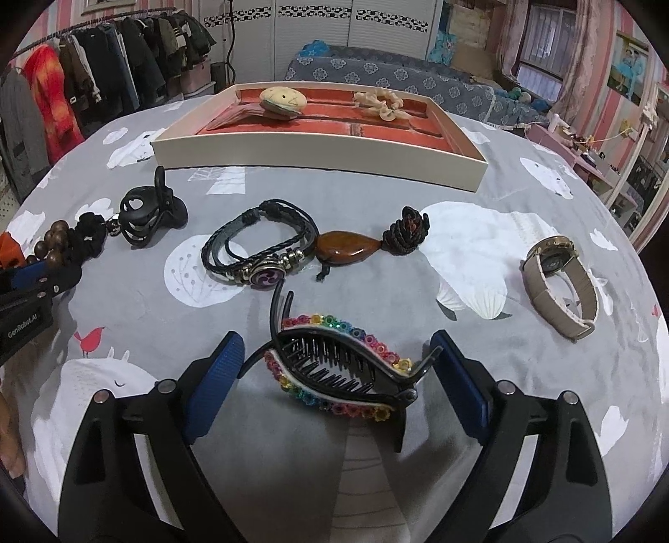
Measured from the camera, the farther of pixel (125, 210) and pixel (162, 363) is pixel (125, 210).
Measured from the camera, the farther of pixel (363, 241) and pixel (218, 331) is pixel (363, 241).
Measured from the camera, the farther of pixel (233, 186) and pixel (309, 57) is pixel (309, 57).
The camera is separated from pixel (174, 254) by 15.2 centimeters.
